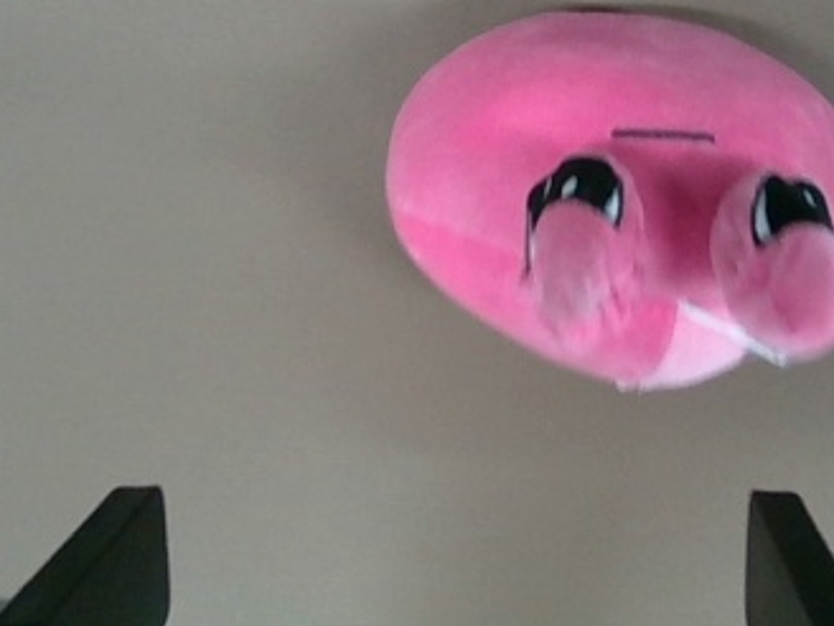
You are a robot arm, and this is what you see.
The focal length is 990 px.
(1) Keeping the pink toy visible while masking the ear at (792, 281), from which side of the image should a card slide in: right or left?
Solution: Right.
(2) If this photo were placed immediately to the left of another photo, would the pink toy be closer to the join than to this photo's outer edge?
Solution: Yes.
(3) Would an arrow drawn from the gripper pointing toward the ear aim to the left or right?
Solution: Right.
